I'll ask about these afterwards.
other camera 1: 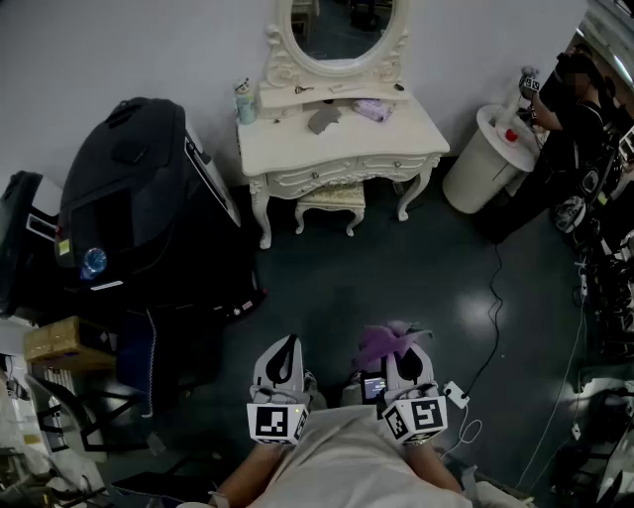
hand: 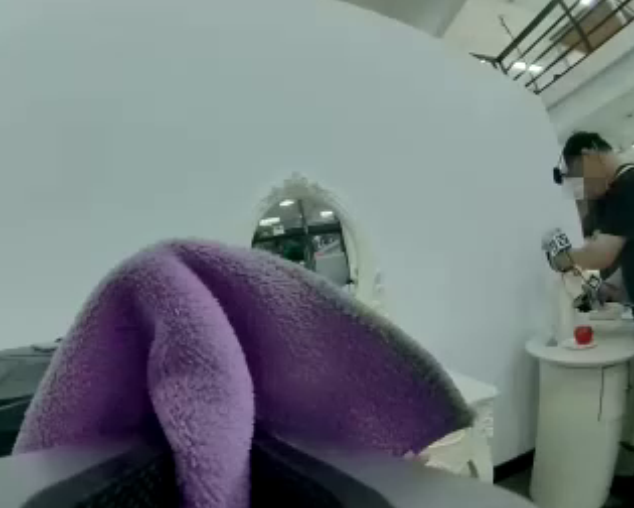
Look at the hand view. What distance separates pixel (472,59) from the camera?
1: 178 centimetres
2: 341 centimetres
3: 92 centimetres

1

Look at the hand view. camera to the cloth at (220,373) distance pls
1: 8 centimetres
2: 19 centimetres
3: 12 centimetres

1

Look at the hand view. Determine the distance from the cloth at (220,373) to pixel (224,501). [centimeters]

4 centimetres.

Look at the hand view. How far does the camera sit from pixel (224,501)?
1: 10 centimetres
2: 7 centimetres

2

